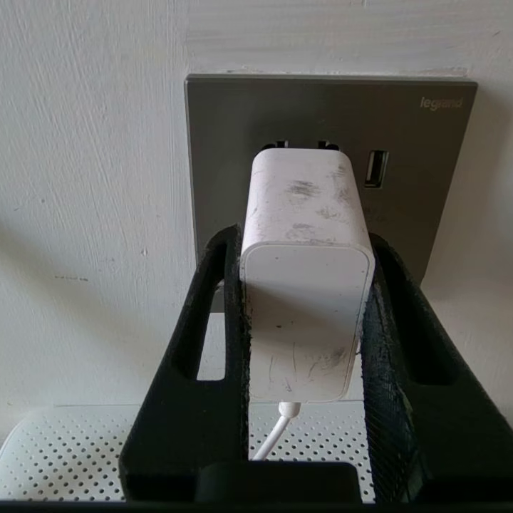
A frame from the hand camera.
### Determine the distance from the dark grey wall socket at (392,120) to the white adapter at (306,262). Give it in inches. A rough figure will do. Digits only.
3

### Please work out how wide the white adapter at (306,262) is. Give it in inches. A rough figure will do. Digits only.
1

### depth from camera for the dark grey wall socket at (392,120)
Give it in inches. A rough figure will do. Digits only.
6

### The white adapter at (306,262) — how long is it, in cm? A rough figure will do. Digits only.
7

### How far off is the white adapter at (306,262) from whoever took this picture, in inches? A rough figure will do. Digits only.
4

